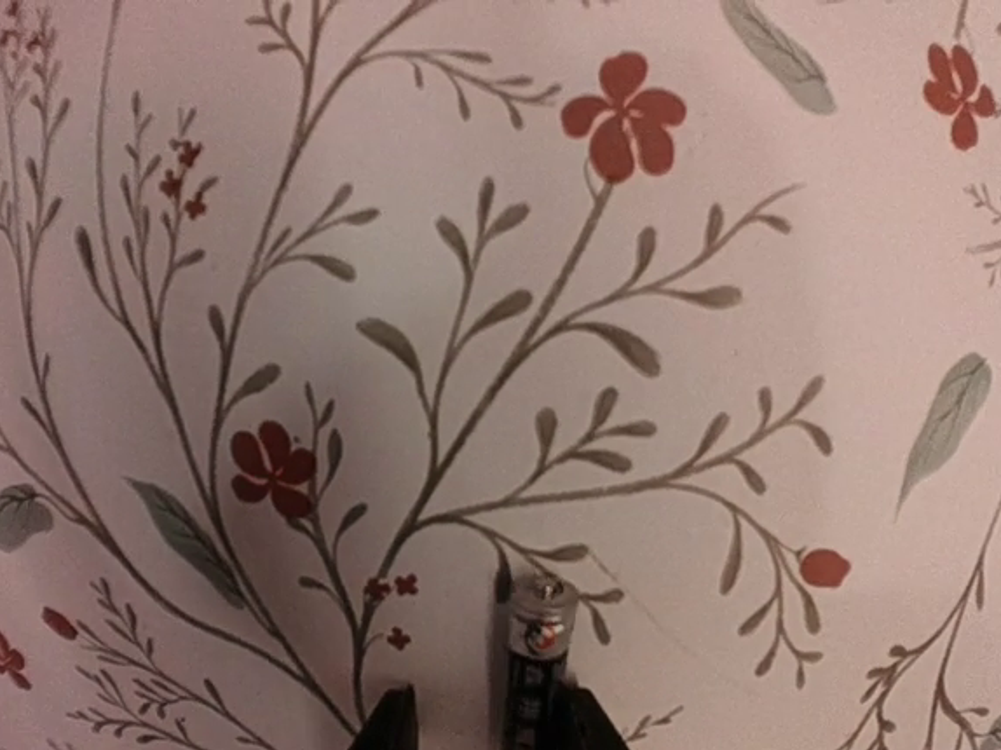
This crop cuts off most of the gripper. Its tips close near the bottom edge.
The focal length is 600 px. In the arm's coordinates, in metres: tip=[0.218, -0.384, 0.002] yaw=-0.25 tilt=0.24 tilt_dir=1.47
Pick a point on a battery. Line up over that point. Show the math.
Battery: pixel (544, 600)
Going straight down, the gripper lands at: (489, 709)
Offset right in the image: about 0.008 m
Offset up in the image: about 0.025 m
Image right, in the arm's axes = (cos(yaw), sin(yaw)) = (cos(-0.25), sin(-0.25)) = (0.969, -0.247)
Image up, in the arm's axes = (-sin(yaw), cos(yaw)) = (0.247, 0.969)
Move = offset right * image right + offset up * image up = 0.008 * (0.969, -0.247) + 0.025 * (0.247, 0.969) = (0.014, 0.022) m
Goal = tip + move = (0.218, -0.384) + (0.014, 0.022) = (0.232, -0.362) m
Distance to move = sqrt(0.014^2 + 0.022^2) = 0.026 m
Lined up already (within 0.02 m)? 0.026 >= 0.02, so no
